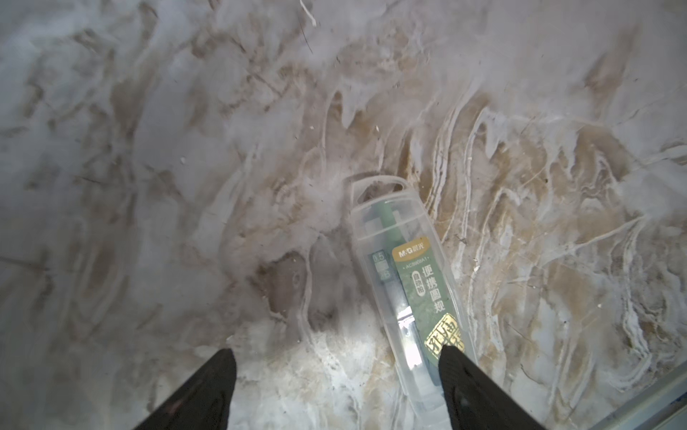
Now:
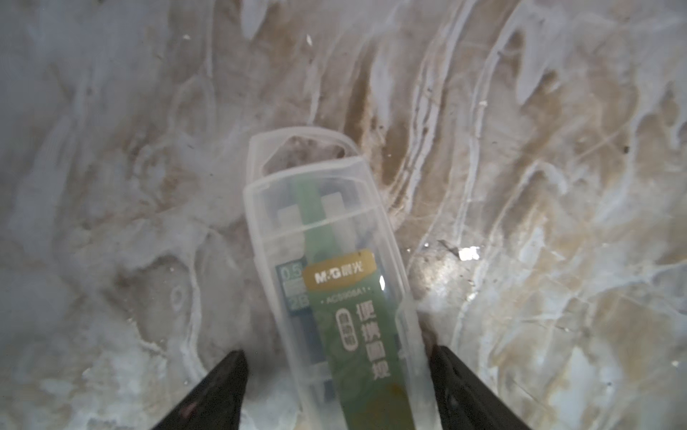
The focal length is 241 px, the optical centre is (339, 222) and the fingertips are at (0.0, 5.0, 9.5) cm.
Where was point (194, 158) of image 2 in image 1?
[312, 191]
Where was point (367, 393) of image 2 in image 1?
[433, 322]
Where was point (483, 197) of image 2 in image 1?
[476, 209]
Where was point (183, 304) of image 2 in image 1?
[300, 284]
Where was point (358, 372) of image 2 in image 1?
[427, 309]
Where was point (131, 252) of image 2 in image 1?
[270, 250]
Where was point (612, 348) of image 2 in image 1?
[561, 297]
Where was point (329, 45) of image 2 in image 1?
[388, 130]
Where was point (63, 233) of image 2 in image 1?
[227, 240]
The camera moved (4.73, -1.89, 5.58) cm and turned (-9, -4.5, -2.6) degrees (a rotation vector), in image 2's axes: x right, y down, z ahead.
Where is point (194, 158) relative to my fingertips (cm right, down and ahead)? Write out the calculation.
Match in image 1: (312, 191)
Lens distortion: small
Without the rotation = (312, 191) rotated by (9, 4.5, 2.6) degrees = (333, 151)
Disparity in x = 333 - 194 = 139 px
Pixels from centre = 333 - 339 = -6 px
Depth = (focal length · move right - pixels from centre · move ahead) / disparity = (241 · 4.73 - (-6) · 5.58) / 139 = (1139.93 - (-33.48)) / 139 = 1173.41 / 139 = 8.4 cm
Right of the camera = (x - centre x) · depth / focal length = (194 - 339) · 8.4 / 241 = -5.1 cm
Down from the camera = (y - centre y) · depth / focal length = (158 - 222) · 8.4 / 241 = -2.2 cm
Offset = (right, down, depth) - fingertips = (-5.1, -2.2, 8.4) - (0.0, 5.0, 9.5) = (-5.1, -7.2, -1.1) cm
Between the fingers? no
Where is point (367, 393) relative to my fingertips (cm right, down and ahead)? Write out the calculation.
Match in image 1: (433, 322)
Lens distortion: small
Without the rotation = (433, 322) rotated by (9, 4.5, 2.6) degrees = (446, 287)
Disparity in y = 287 - 393 = -106 px
Pixels from centre = 287 - 222 = 65 px
Depth = (focal length · move down - pixels from centre · move ahead) / disparity = (241 · (-1.89) - 65 · 5.58) / (-106) = (-455.49 - 362.7) / (-106) = -818.19 / (-106) = 7.7 cm
Right of the camera ≈ 0.9 cm
Down from the camera ≈ 5.1 cm
Offset = (right, down, depth) - fingertips = (0.9, 5.1, 7.7) - (0.0, 5.0, 9.5) = (0.9, 0.1, -1.8) cm
Between the fingers? yes
